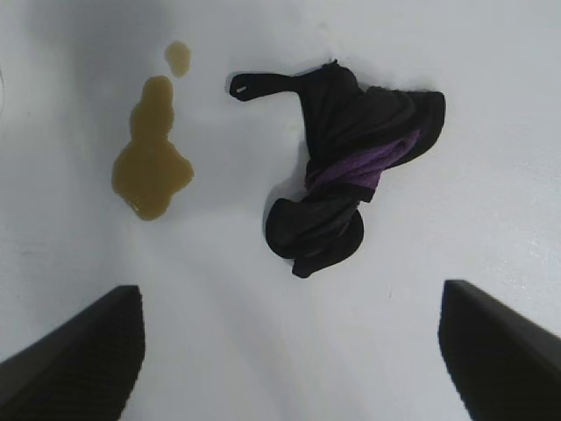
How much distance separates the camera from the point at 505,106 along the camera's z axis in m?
0.262

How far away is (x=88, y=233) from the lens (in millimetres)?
299

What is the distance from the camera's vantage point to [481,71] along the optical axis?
0.860 ft

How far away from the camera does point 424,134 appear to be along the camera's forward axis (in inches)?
9.85

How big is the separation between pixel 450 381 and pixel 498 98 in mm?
170

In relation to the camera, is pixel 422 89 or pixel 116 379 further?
pixel 422 89

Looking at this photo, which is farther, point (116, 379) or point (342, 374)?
point (342, 374)

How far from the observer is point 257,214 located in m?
0.284

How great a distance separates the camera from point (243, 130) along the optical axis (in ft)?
0.922

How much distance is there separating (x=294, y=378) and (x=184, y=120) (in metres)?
0.178

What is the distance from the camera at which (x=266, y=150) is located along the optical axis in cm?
28.0

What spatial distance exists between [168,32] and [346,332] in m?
0.218

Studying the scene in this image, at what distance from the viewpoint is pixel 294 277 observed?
11.15 inches

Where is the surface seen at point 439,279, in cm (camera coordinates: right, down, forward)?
(9.4, 4.7, 27.2)

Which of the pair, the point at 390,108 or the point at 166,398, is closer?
the point at 390,108

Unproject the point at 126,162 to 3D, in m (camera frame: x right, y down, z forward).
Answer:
(-0.101, -0.025, 0.292)

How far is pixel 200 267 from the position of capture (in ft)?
0.954

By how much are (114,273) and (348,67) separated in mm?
199

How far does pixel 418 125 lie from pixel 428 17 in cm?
7.2

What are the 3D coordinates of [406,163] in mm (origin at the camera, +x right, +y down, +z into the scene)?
(73, -22, 269)

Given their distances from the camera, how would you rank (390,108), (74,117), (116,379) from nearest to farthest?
1. (116,379)
2. (390,108)
3. (74,117)

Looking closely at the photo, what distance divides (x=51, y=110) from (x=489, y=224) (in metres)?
0.285

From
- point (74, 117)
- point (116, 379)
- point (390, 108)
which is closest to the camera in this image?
point (116, 379)
